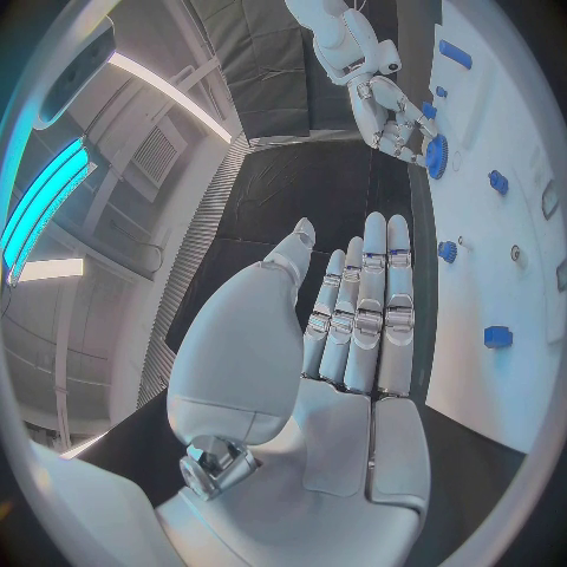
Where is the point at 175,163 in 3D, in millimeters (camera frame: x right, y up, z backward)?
(-1457, 1267, -1584)

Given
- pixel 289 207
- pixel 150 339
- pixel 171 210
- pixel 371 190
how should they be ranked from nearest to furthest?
pixel 371 190, pixel 289 207, pixel 150 339, pixel 171 210

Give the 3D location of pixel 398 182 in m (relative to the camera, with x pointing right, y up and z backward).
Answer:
(0.624, 0.456, -0.702)

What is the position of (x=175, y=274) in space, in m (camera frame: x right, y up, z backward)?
(-1.079, 0.076, -1.340)

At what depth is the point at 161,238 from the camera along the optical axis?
1.50 metres

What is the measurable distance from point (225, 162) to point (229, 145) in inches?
15.50

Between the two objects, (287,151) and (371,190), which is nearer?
(371,190)

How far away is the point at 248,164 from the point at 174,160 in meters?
1.19

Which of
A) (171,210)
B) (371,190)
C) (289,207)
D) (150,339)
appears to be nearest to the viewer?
(371,190)

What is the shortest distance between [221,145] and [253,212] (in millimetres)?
1492

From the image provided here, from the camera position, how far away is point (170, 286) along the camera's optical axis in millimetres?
1316

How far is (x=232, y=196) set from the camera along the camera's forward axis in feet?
4.14

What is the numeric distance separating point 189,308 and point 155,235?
114.6cm

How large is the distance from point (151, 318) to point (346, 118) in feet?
7.41

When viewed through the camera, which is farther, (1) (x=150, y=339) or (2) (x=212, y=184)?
(2) (x=212, y=184)

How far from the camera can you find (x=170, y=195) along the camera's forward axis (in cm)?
157.0

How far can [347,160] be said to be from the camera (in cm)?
88.8

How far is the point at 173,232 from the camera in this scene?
5.066 ft

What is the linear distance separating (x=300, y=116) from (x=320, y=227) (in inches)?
31.64

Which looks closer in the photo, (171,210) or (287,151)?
(287,151)

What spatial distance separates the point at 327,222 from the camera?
31.99 inches

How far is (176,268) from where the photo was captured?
4.460 ft

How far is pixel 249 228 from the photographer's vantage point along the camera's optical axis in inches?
41.33
